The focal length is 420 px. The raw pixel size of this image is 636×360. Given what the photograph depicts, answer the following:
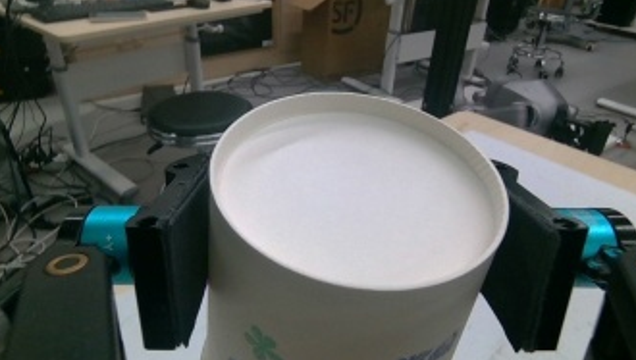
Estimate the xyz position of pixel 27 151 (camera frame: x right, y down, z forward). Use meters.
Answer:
(-1.201, -0.120, 1.667)

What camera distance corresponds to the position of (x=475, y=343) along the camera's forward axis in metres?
0.346

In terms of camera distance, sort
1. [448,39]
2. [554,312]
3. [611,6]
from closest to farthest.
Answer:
[554,312] → [448,39] → [611,6]

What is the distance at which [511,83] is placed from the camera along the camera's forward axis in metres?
2.030

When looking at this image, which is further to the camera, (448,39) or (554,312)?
(448,39)

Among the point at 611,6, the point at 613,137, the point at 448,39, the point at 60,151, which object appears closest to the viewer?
the point at 448,39

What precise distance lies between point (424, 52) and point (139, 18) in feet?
5.273

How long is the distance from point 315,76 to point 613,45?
2855 mm

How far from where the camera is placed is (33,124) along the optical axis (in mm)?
2018

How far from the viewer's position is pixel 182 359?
0.319 metres

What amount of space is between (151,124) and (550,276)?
3.983 ft

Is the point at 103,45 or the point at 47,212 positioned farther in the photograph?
the point at 103,45

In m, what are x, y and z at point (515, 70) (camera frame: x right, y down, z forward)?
(1.372, -0.766, 2.966)

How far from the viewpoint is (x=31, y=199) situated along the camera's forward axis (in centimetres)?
142.0

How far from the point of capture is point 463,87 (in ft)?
8.261

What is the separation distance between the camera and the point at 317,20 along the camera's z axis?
8.389 ft

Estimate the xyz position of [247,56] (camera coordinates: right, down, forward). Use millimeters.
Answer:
(-475, -827, 2784)

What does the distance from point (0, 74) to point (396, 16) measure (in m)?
2.153

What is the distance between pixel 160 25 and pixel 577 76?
2.862 m

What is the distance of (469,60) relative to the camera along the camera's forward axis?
277.3 cm

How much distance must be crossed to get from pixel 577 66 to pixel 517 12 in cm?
67.7

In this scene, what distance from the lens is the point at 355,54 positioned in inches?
106.33
